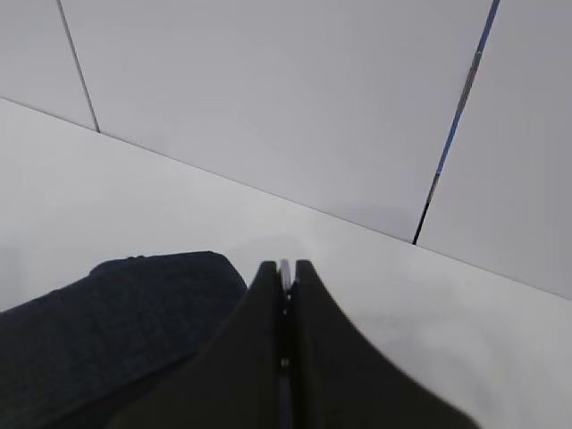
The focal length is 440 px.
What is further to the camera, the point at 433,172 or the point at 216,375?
the point at 433,172

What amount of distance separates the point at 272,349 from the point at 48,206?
50.9 centimetres

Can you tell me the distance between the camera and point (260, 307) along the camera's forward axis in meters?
0.09

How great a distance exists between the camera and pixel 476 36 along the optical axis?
1.016 ft

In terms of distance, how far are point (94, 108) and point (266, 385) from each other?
594 mm

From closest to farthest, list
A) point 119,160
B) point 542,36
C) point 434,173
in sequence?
point 542,36
point 434,173
point 119,160

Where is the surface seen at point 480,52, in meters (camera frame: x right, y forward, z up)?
(0.137, 0.314, 0.104)

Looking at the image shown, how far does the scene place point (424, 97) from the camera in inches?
14.11

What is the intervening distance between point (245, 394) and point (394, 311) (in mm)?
369

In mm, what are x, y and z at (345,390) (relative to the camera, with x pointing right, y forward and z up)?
(8, 64, -28)

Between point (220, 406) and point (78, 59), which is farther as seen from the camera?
point (78, 59)

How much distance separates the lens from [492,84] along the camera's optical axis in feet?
1.07

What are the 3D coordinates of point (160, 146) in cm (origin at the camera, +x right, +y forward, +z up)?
(-16.6, 57.1, 6.8)

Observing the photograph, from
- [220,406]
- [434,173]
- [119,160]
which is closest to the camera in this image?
[220,406]

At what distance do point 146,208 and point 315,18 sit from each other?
28.8 cm

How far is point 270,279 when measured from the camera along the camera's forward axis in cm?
10.3

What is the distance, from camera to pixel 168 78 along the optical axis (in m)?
0.48

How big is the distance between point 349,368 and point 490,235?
0.39 metres

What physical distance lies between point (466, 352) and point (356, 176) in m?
0.19

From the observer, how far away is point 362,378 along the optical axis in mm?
68

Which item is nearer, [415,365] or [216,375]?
[216,375]

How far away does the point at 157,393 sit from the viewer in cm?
6.4

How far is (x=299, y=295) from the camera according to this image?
96 millimetres
